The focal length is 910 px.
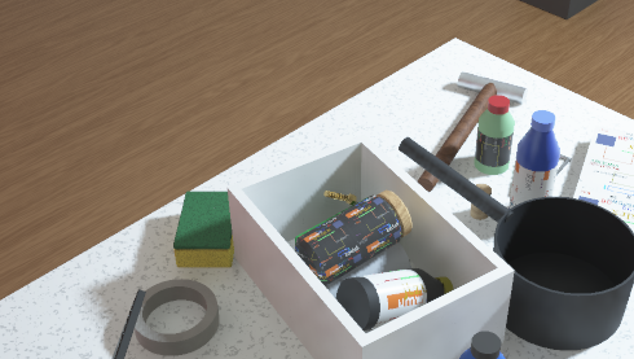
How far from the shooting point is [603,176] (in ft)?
4.141

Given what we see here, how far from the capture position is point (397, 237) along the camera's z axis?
3.488 ft

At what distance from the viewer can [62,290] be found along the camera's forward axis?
3.799ft

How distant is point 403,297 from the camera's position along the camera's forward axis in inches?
40.16

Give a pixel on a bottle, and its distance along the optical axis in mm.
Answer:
(494, 136), 1271 mm

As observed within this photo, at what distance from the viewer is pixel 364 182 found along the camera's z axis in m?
1.217

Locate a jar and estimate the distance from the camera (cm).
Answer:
[353, 236], 103.5 cm

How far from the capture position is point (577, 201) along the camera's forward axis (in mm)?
1122

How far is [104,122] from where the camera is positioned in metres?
2.834

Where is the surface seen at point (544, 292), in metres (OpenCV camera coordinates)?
(0.253, 0.126, 1.008)

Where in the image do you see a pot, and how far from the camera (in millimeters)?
[554,261], 1168 millimeters

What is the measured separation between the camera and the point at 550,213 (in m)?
1.140

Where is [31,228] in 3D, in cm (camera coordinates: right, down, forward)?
(-75.6, 13.1, 246.3)
